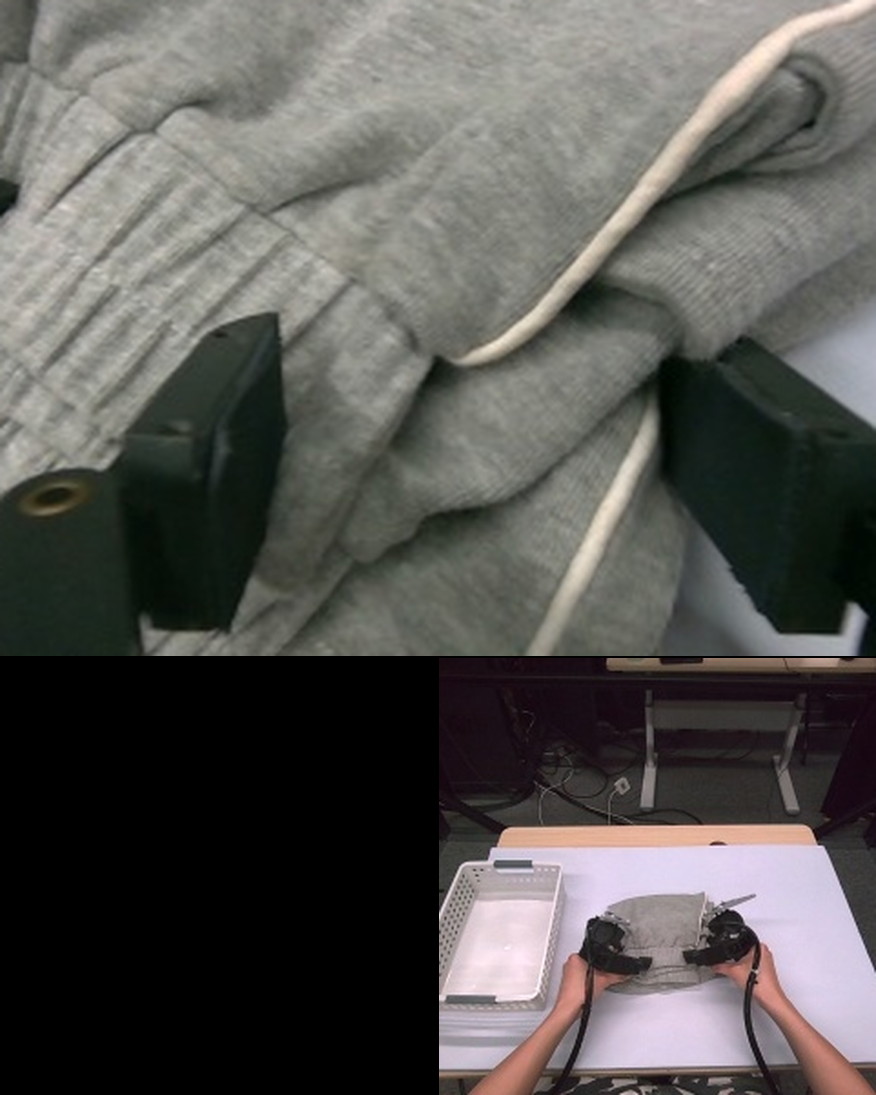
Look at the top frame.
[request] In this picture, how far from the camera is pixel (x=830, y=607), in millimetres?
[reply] Approximately 67 millimetres.
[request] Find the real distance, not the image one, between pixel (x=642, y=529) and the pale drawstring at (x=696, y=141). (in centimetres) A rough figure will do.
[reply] Best guess: 4 centimetres.
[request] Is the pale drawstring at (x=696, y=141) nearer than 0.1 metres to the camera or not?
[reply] yes
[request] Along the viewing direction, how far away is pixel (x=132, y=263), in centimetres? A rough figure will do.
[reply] It's 10 centimetres away.
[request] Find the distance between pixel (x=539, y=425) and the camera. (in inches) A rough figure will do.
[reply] Around 3 inches.
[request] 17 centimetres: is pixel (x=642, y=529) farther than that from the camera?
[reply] no
